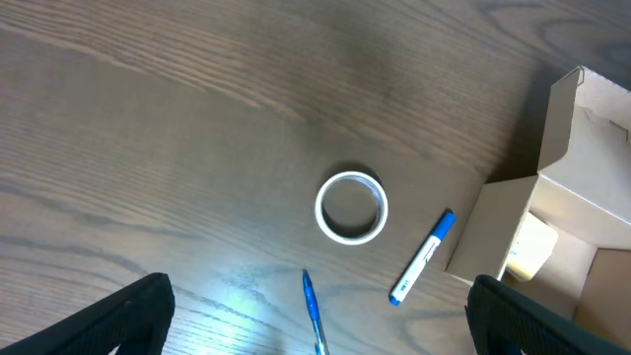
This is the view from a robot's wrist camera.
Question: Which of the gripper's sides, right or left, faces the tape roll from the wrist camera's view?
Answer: right

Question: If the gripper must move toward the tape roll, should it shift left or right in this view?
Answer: right

